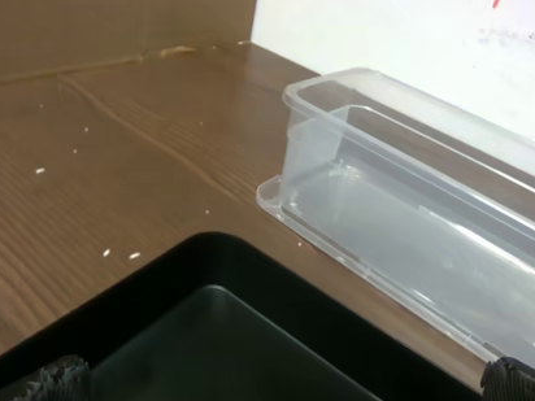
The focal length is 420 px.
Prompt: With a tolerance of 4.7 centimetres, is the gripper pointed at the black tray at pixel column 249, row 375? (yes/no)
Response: no

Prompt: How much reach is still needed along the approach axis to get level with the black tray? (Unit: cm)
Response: about 11 centimetres

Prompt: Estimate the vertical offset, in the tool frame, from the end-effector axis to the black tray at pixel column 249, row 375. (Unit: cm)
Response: down 11 centimetres

